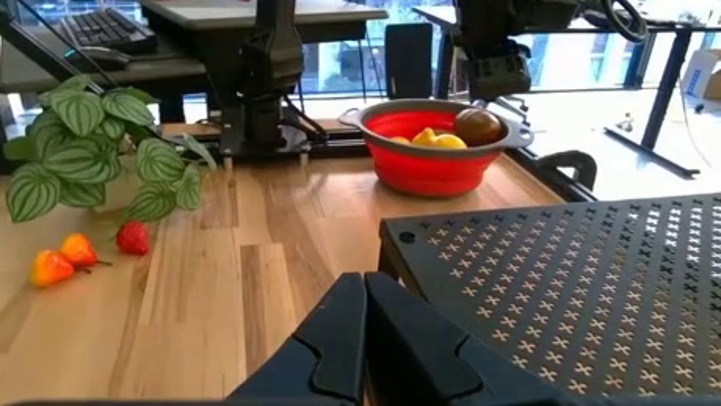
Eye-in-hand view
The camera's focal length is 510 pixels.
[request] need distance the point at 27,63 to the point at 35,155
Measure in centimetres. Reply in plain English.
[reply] It's about 47.5 cm.
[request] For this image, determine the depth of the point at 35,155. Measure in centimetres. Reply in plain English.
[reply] Around 50.9 cm.
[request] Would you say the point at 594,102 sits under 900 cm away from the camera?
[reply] yes
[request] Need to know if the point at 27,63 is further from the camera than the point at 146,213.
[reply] yes
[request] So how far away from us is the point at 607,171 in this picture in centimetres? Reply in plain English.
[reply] About 315.8 cm.
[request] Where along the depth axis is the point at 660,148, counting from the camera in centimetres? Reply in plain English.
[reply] The camera is 347.6 cm from the point at 660,148.
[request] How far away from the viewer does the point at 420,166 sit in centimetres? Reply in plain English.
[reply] The depth is 60.7 cm.
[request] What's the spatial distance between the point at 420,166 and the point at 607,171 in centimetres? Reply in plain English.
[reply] roughly 291.5 cm
